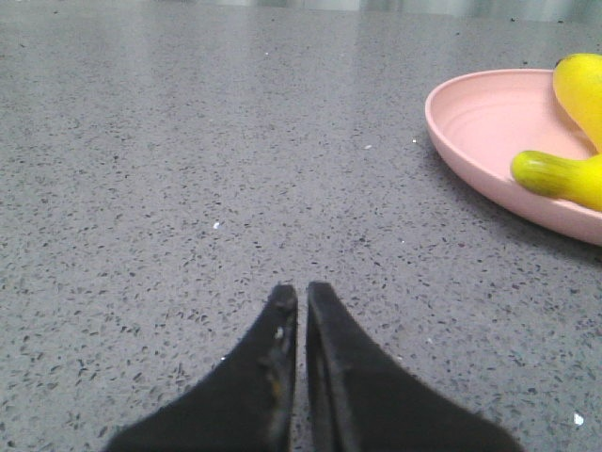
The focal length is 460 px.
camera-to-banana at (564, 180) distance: 19.4 centimetres
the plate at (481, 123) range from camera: 31.3 centimetres
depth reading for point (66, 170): 25.1 centimetres
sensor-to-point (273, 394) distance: 6.5 centimetres
